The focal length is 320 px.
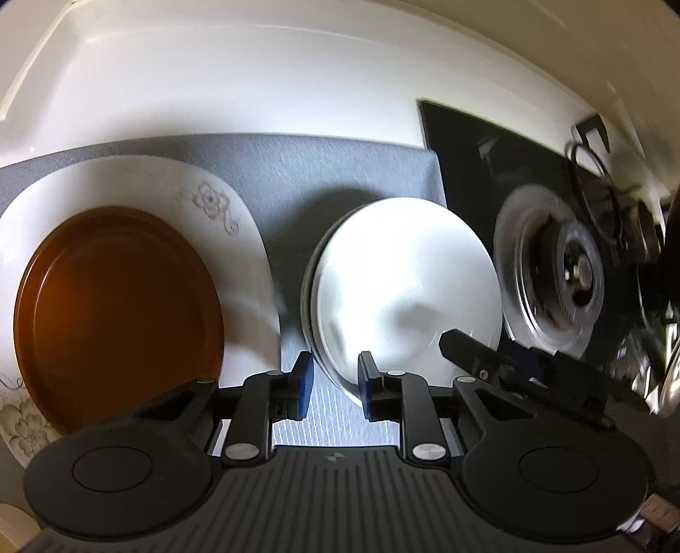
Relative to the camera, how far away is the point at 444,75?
28.8 centimetres

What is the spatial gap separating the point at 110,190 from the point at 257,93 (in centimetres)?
14.1

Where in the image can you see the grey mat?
(297,169)

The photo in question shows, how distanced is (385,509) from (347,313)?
113mm

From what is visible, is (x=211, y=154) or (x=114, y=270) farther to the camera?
(x=211, y=154)

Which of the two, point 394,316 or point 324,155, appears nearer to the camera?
point 394,316

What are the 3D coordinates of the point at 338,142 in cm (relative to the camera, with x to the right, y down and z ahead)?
(0.1, -11.2, 23.0)

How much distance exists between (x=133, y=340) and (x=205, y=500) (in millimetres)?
149

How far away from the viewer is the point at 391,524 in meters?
0.04

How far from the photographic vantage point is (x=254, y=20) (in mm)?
221

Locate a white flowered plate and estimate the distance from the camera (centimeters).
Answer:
[204, 191], 16.8 centimeters

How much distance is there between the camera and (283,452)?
63mm

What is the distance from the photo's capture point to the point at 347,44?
0.835ft

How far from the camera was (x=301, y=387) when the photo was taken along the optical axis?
4.16 inches

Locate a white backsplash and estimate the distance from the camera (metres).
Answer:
(254, 85), 0.221 metres

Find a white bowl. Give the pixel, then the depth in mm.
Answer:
(404, 280), 166 mm

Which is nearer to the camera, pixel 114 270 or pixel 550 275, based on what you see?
pixel 114 270

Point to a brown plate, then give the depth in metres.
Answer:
(114,314), 0.159 metres

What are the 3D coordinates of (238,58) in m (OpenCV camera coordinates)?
(-0.087, -0.201, 0.220)

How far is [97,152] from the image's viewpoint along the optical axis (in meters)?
0.17

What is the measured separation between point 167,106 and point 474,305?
0.861ft

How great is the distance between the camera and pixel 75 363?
0.15m
